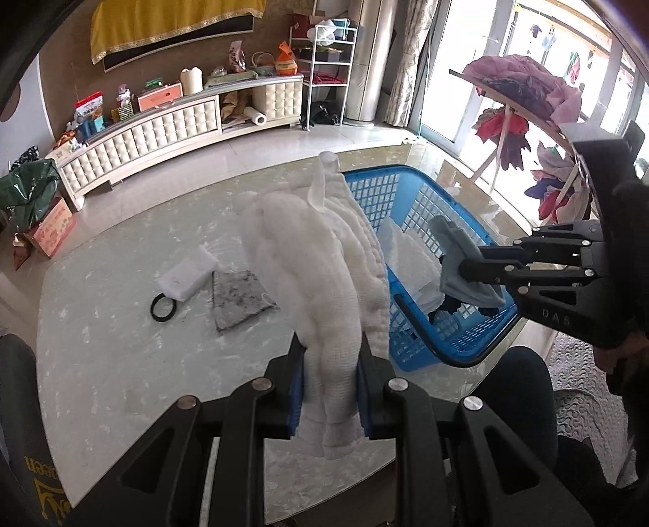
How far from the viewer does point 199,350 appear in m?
0.27

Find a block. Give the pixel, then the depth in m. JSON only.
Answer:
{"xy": [187, 276], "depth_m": 0.306}

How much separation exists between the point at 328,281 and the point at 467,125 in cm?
197.1

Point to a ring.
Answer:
(163, 306)

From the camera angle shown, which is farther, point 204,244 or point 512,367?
point 204,244

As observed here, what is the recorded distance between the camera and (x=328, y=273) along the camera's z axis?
100 mm

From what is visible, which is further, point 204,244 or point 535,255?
point 204,244

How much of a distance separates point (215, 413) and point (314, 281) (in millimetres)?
63

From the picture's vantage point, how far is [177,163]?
1.19 meters

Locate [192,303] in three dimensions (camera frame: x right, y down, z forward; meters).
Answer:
(-0.186, 0.044, 0.307)

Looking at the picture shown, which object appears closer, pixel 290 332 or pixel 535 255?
pixel 535 255

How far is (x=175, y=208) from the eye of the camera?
40.9 centimetres

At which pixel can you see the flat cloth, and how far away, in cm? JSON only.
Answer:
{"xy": [239, 298], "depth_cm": 31.7}

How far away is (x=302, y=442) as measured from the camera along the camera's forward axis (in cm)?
10.4

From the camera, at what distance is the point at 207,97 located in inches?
40.49

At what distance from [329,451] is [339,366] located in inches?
2.05

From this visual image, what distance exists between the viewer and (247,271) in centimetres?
34.6

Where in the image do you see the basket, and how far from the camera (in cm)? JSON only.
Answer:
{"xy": [410, 195], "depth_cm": 34.4}

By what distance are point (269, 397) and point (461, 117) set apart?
2063 millimetres

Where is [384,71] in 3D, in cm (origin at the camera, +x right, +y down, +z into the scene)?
(42.9, -149.0, 138.1)

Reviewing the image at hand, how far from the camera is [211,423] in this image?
0.06 metres
